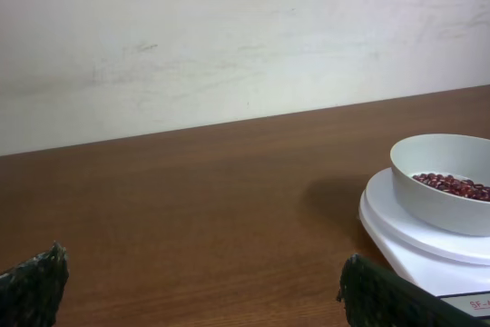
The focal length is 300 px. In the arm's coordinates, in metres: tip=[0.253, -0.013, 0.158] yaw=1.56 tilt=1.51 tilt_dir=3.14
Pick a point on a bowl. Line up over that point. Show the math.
Bowl: pixel (461, 155)
Where the gripper would land: below the picture
Gap right in the picture ≈ 0.257 m
Gap up in the picture ≈ 0.209 m
Picture right, in the arm's axes = (cos(yaw), sin(yaw)) = (cos(1.56), sin(1.56)) = (0.011, 1.000)
Picture up, in the arm's axes = (-sin(yaw), cos(yaw)) = (-1.000, 0.011)
Move = gap right · picture right + gap up · picture up = 0.257 · (0.011, 1.000) + 0.209 · (-1.000, 0.011) = (-0.206, 0.259) m
Target = tip + move = (0.253, -0.013) + (-0.206, 0.259) = (0.047, 0.246) m
Length of the move = √((-0.206)² + 0.259²) = 0.331 m
Lined up before the move (within 0.02 m)? 0.331 ≥ 0.02, so no
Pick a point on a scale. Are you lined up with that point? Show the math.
Scale: pixel (445, 260)
Where the gripper would land: below the picture
Gap right in the picture ≈ 0.188 m
Gap up in the picture ≈ 0.112 m
Picture right, in the arm's axes = (cos(yaw), sin(yaw)) = (cos(1.56), sin(1.56)) = (0.011, 1.000)
Picture up, in the arm's axes = (-sin(yaw), cos(yaw)) = (-1.000, 0.011)
Move = gap right · picture right + gap up · picture up = 0.188 · (0.011, 1.000) + 0.112 · (-1.000, 0.011) = (-0.110, 0.189) m
Target = tip + move = (0.253, -0.013) + (-0.110, 0.189) = (0.143, 0.176) m
Length of the move = √((-0.110)² + 0.189²) = 0.219 m
Lined up (within 0.02 m)? 0.219 ≥ 0.02, so no
